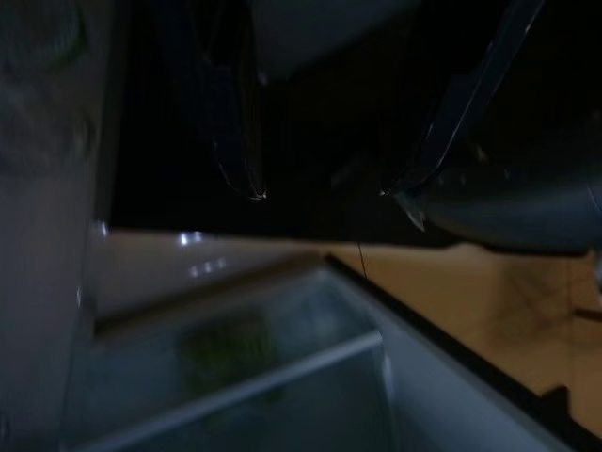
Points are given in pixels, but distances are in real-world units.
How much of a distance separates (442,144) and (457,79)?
0.01 meters

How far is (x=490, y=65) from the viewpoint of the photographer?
0.06 meters

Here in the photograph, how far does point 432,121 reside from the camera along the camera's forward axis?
73mm

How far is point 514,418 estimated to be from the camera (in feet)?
0.95

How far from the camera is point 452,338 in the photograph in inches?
15.53

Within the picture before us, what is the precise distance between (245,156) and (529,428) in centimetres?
31.5

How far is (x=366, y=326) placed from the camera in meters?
0.55

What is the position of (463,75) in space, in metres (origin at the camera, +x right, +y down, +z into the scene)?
(0.029, -0.028, 0.065)

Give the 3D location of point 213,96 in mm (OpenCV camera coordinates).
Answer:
(-16, -25, 67)

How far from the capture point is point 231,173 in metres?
0.09

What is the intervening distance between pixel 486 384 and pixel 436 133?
31.8 centimetres

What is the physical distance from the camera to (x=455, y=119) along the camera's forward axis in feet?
0.24

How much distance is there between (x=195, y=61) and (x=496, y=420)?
0.36m

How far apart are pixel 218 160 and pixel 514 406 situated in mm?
324

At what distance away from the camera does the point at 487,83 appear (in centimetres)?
6.6

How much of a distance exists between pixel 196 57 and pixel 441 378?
1.298 ft

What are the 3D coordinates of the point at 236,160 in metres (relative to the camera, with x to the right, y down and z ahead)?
(-0.014, -0.016, 0.084)

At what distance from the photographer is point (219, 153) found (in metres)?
0.08
